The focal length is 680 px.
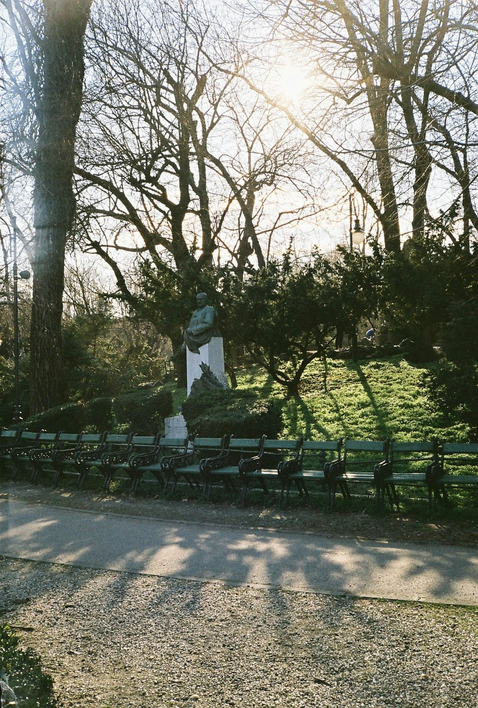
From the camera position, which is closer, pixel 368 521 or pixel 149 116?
pixel 368 521

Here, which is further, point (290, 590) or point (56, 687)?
point (290, 590)

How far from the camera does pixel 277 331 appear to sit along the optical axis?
706 inches

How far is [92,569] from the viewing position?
262 inches

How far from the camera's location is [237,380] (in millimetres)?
25312

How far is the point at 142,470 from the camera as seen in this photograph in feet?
36.3

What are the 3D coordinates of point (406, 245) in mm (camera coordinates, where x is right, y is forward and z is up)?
(3663, 14766, 2367)

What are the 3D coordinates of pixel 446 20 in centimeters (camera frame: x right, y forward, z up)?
(251, 819, 404)

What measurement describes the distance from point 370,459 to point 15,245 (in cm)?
1079

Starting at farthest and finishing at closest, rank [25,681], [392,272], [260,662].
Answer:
1. [392,272]
2. [260,662]
3. [25,681]

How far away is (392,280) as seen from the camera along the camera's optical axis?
13992 millimetres

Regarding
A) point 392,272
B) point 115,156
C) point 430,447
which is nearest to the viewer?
point 430,447

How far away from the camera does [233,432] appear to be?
37.1 feet

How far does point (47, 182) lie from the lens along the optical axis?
671 inches

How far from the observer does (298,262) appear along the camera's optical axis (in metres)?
26.8

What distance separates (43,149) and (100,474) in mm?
7943

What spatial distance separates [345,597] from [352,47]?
6591mm

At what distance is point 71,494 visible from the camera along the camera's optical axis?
11.3m

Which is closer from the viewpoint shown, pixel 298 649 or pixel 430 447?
pixel 298 649

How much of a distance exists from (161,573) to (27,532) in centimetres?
285

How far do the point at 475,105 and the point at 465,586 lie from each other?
20.6ft

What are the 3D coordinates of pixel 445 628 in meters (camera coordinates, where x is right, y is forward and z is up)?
(1.47, 4.79, -1.95)

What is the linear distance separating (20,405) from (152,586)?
13685 mm
